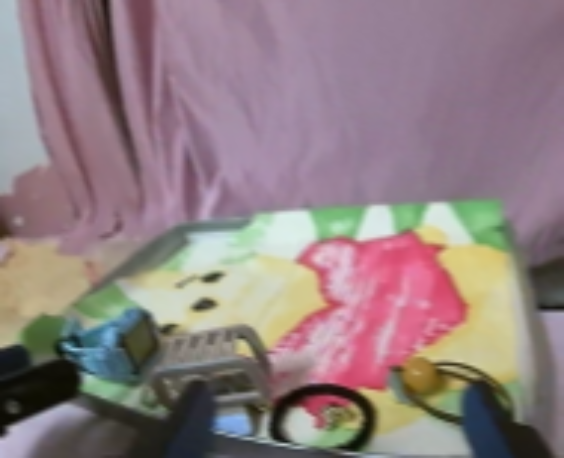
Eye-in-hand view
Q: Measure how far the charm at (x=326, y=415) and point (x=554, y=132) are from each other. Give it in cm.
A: About 86.4cm.
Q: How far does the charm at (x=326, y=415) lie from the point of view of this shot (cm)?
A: About 19.5cm.
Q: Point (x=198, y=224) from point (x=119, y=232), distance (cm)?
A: About 115.9cm.
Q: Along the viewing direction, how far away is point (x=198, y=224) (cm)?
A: About 44.7cm.
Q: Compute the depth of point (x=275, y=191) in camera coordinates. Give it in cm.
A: About 97.5cm.
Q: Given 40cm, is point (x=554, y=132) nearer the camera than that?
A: No.
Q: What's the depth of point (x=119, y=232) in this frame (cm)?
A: About 147.7cm.
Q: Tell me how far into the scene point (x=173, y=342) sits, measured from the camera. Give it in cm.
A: About 20.3cm.
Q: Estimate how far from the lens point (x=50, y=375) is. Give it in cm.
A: About 13.6cm.
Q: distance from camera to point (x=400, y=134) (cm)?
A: About 89.1cm.
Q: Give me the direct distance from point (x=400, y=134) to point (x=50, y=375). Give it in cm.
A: About 87.9cm.
